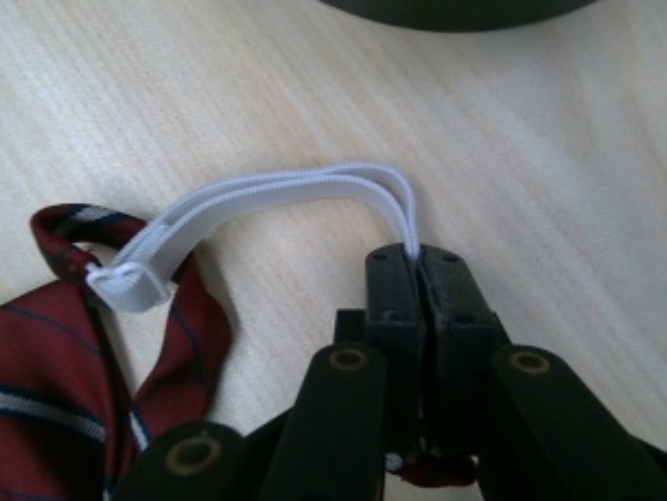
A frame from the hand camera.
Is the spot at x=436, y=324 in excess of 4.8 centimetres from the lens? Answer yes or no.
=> yes
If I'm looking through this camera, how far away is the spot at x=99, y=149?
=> about 11.4 centimetres
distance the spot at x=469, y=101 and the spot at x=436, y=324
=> about 6.1 centimetres
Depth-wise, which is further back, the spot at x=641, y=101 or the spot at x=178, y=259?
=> the spot at x=641, y=101
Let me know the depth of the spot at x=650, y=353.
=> about 10.7 centimetres
